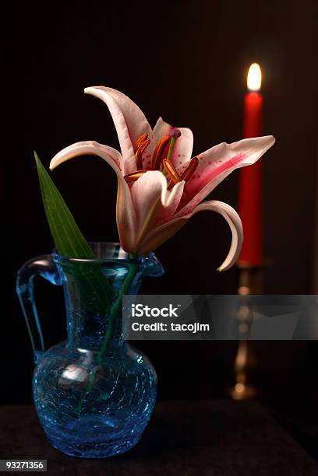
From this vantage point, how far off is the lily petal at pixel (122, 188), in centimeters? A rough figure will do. about 59 cm
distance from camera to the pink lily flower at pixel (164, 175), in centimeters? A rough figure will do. about 60 cm
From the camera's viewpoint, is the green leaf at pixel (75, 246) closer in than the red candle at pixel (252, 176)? yes
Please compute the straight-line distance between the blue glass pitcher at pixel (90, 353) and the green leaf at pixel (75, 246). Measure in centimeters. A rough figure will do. about 7 cm
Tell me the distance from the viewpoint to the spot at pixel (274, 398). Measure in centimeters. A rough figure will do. about 128 cm
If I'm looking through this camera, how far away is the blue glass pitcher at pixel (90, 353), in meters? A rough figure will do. about 0.63 m
